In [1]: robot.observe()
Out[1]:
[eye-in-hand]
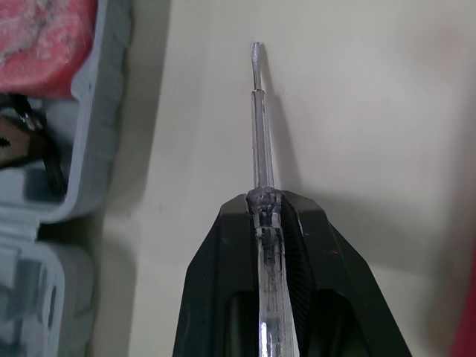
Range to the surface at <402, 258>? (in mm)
91

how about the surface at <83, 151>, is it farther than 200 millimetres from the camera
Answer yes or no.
no

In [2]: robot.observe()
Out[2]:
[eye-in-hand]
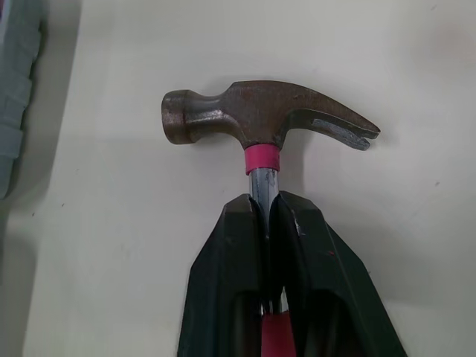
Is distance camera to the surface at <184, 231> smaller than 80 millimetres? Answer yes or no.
no

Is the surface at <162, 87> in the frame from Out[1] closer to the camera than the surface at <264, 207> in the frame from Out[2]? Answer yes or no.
no

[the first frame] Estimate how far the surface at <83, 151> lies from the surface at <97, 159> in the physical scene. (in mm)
6

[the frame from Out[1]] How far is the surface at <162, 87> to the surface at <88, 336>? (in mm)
103

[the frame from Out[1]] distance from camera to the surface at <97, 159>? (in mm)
112

